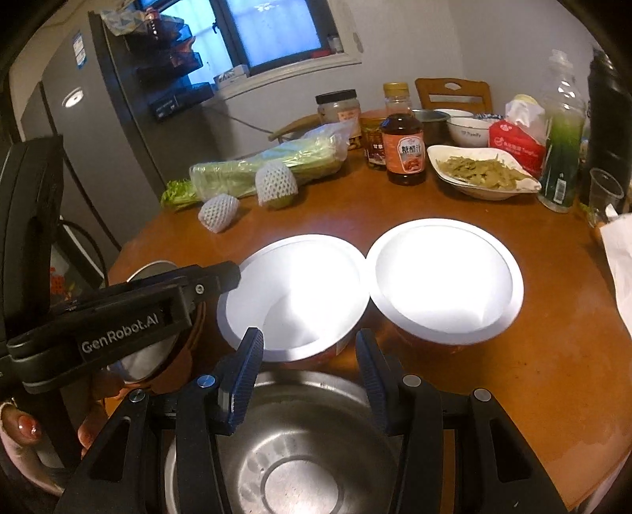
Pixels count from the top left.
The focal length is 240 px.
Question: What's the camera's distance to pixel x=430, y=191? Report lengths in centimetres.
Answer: 29.9 cm

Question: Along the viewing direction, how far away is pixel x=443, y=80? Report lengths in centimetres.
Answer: 76.8 cm

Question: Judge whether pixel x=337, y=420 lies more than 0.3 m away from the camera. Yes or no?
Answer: No

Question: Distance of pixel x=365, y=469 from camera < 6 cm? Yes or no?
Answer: No

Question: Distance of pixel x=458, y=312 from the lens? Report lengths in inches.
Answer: 6.3 in

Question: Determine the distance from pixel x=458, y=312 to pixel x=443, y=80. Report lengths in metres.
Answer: 1.231 m

